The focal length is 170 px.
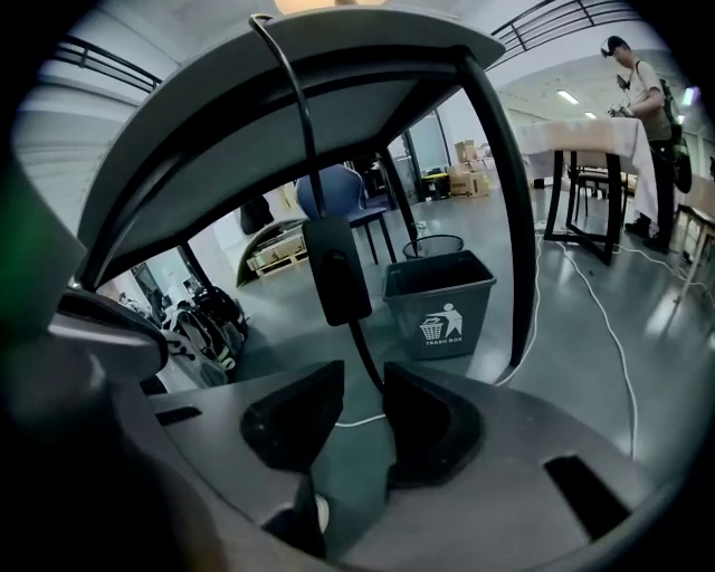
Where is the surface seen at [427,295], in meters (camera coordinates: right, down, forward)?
(0.140, 0.032, 0.352)

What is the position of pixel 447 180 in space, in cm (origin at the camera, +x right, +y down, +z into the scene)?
(180.4, -214.1, 307.6)

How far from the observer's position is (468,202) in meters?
2.359

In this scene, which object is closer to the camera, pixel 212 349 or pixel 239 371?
pixel 212 349

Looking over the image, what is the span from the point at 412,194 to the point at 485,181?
154.4cm

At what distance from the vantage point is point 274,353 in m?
0.768

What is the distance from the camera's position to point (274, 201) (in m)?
2.783

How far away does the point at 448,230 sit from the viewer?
1.481m

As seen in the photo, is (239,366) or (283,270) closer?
(239,366)

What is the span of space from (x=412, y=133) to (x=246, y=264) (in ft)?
13.522

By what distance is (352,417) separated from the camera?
417 millimetres

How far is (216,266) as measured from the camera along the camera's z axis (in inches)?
99.08

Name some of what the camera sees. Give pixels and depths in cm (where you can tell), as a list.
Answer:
- grey trash bin [438,302]: 35.9 cm
- boxy black switch [336,269]

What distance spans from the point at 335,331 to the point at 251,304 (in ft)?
3.722

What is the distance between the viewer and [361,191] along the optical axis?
1112 mm

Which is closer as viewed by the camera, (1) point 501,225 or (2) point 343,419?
(2) point 343,419

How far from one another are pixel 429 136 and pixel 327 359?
178.24 inches

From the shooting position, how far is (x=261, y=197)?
2.669 meters
